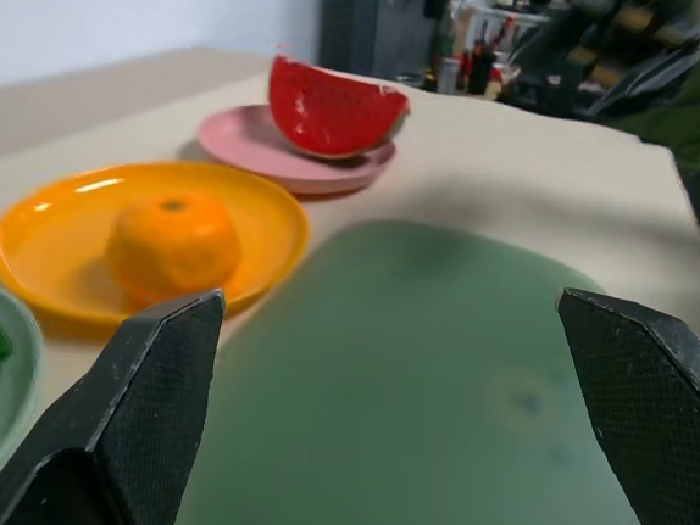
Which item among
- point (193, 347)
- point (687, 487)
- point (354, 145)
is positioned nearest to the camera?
point (687, 487)

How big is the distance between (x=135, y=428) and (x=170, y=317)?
1.9 cm

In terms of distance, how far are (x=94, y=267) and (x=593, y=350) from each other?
287 mm

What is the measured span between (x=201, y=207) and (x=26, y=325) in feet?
0.34

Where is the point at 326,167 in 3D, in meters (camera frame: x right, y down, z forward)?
(-0.023, -0.091, 0.458)

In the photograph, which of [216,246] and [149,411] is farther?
[216,246]

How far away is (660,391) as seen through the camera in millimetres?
68

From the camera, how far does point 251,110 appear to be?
0.52 metres

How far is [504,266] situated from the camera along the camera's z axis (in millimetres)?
344

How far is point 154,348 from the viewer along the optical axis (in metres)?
0.07

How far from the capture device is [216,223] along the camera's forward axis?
0.26 meters

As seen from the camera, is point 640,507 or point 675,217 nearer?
point 640,507

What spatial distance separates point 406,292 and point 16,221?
25.1cm

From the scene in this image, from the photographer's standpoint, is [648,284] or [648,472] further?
[648,284]

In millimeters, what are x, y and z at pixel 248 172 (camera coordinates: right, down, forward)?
(-85, -75, 399)

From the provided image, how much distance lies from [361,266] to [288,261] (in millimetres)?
50

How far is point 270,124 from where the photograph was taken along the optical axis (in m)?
0.53

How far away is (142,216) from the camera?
0.834 ft

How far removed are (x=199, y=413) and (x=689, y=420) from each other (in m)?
0.07

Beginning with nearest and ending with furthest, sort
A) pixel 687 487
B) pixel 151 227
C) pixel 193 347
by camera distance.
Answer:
pixel 687 487 < pixel 193 347 < pixel 151 227

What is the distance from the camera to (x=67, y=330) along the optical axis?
0.25 m

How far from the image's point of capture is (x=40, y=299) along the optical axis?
0.815ft

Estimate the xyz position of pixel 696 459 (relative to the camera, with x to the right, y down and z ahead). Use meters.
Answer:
(0.045, 0.026, 0.061)
